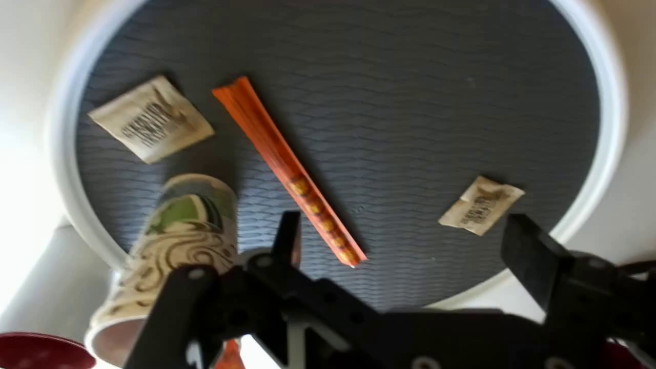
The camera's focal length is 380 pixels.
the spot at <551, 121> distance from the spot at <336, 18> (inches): 6.9
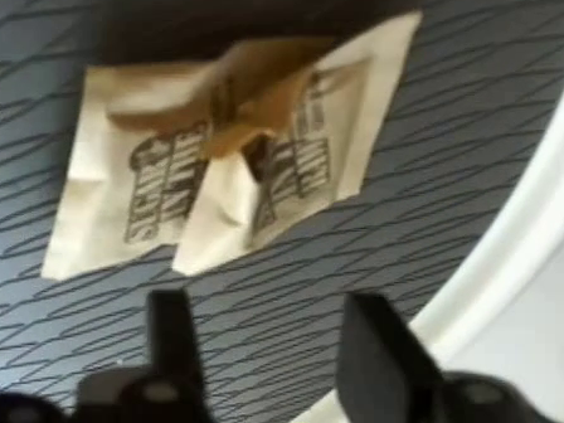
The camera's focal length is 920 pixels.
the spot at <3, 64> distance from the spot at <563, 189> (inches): 5.6
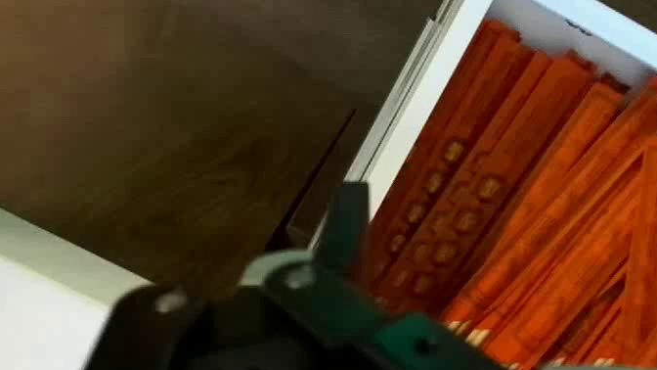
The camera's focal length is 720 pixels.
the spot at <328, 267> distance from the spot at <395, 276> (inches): 15.8
